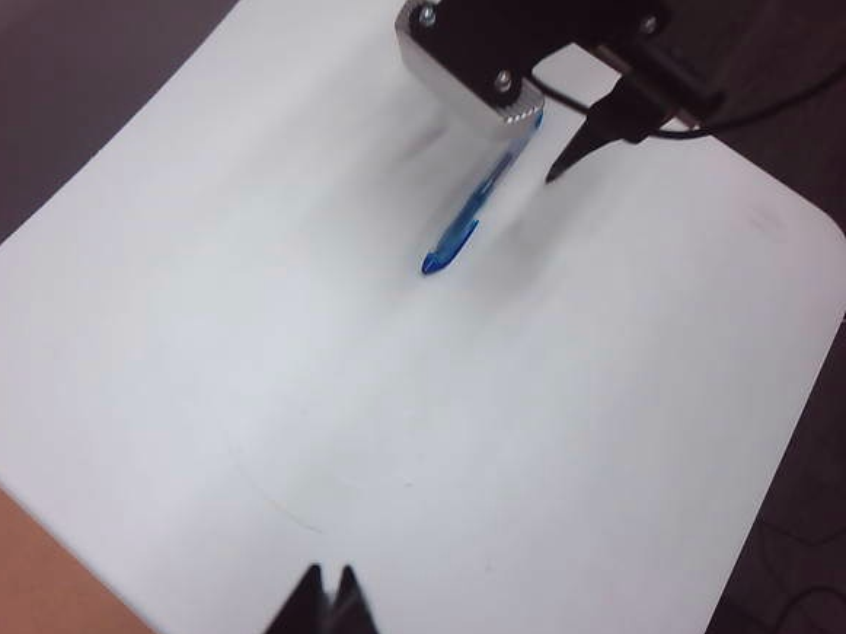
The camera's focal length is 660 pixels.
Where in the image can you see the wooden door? I don't see the wooden door anywhere in the frame.
